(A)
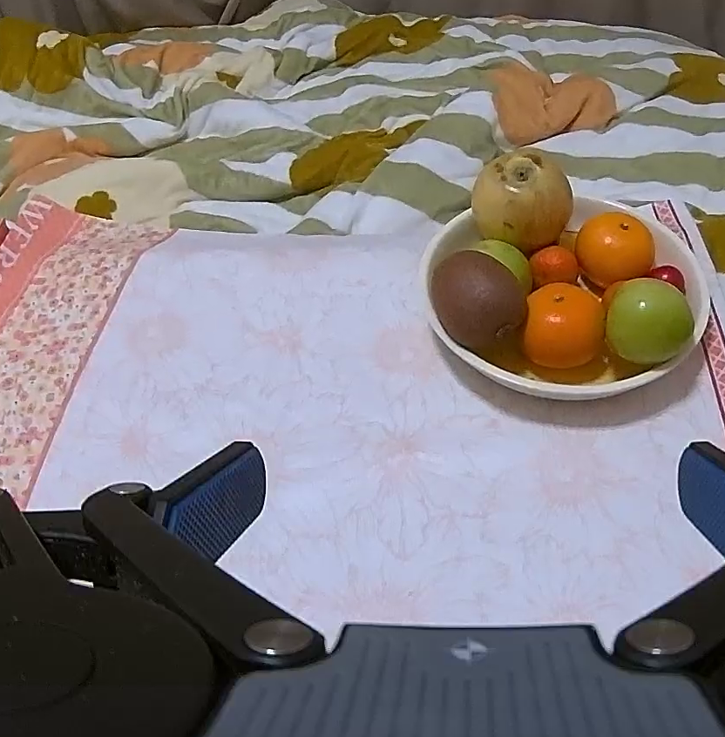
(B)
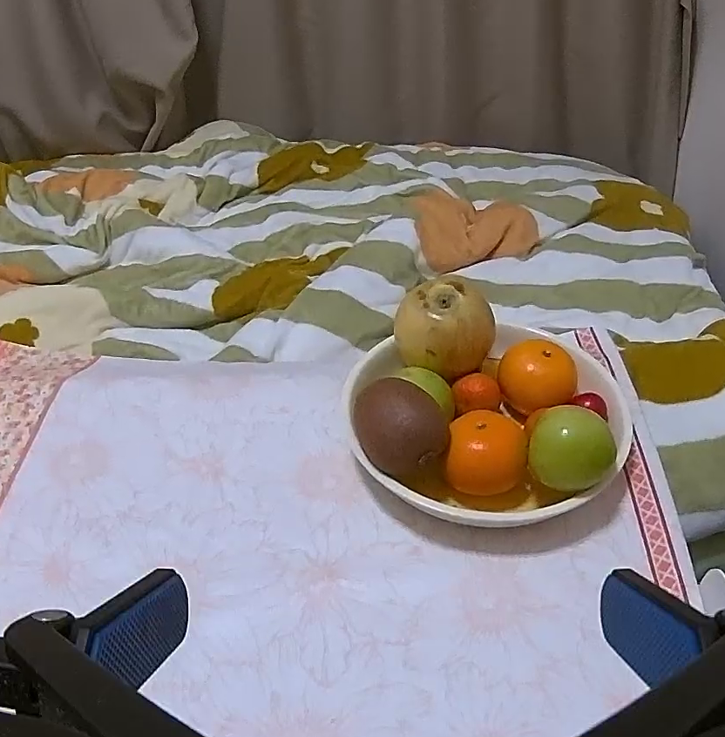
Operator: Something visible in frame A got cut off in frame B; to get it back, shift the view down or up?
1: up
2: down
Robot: 2: down
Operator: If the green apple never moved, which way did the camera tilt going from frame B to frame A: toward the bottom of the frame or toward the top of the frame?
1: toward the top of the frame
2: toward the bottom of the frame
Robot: 2: toward the bottom of the frame
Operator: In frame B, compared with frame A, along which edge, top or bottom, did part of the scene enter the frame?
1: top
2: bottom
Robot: 1: top
